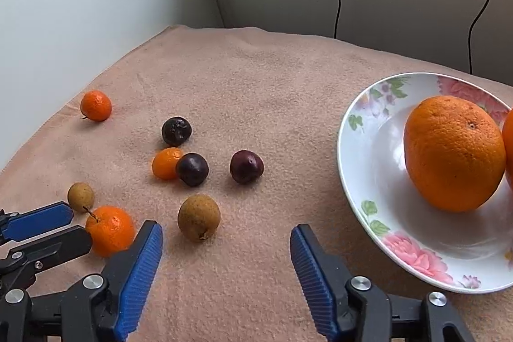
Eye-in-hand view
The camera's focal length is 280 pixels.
1. If some code reports x(the brown kiwi-like fruit @ (x=198, y=219)) < x(the large orange @ (x=452, y=142)) for this photo, which way across the image, left or right, does its x-axis run?
a. right
b. left
a
2. If the image were spun a whole turn in its own plane, would the brown kiwi-like fruit @ (x=198, y=219) lie to the right or left of the large orange @ (x=452, y=142)?
a. right
b. left
b
3. If the camera had to face away from the floral plate @ (x=434, y=240), which way would it rotate, right or left?
a. left
b. right
a
4. Using screen coordinates where y increases downward, is the dy needed to move a cursor from the brown kiwi-like fruit @ (x=198, y=219) to the large orange @ (x=452, y=142) negative or positive?
a. positive
b. negative
b
5. To find the floral plate @ (x=434, y=240) in a copy of this photo rotated 180 degrees, should you look on the left or right?
a. right
b. left
b
